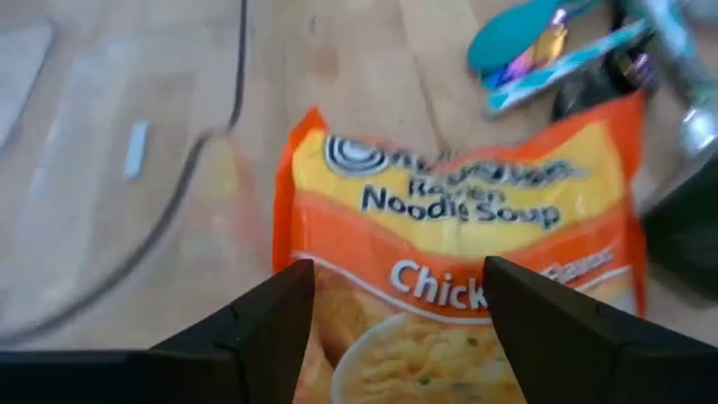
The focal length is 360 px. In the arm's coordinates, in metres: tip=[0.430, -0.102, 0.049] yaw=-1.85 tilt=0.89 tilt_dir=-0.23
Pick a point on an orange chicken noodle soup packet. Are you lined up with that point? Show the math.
Orange chicken noodle soup packet: at (460, 225)
Going straight down, the gripper lands at: (395, 269)
Gap right in the image ≈ 0.020 m
Gap up in the image ≈ 0.013 m
Image right, in the arm's axes = (cos(yaw), sin(yaw)) = (cos(-1.85), sin(-1.85)) = (-0.276, -0.961)
Image up, in the arm's axes = (-sin(yaw), cos(yaw)) = (0.961, -0.276)
Move = gap right · image right + gap up · image up = 0.020 · (-0.276, -0.961) + 0.013 · (0.961, -0.276) = (0.007, -0.023) m
Goal = tip + move = (0.430, -0.102) + (0.007, -0.023) = (0.437, -0.125) m
Length of the move = √(0.007² + (-0.023)²) = 0.024 m
Lined up (within 0.02 m)? 0.024 ≥ 0.02, so no
